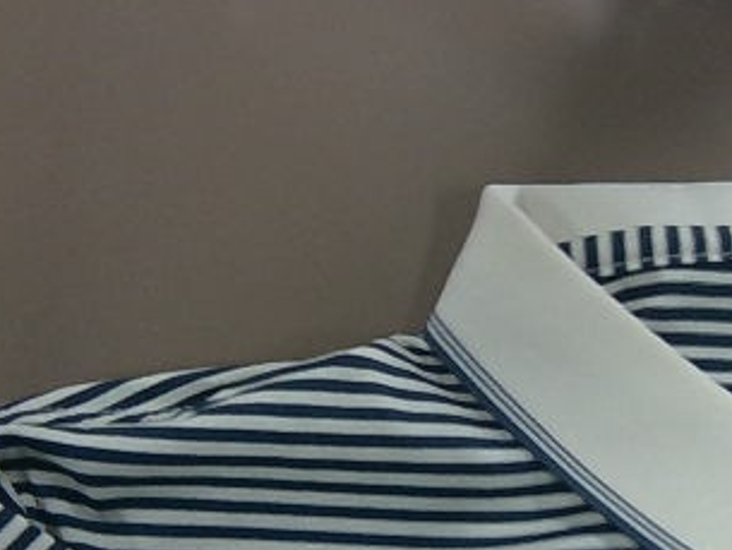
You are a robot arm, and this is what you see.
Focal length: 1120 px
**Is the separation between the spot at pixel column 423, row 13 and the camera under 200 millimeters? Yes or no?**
no

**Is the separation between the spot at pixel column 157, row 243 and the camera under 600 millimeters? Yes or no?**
yes

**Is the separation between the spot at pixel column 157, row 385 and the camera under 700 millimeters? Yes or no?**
yes

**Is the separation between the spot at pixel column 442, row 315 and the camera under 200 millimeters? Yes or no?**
no

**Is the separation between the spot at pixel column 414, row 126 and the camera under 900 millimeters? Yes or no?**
yes

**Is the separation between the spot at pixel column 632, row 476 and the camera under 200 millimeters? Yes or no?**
no

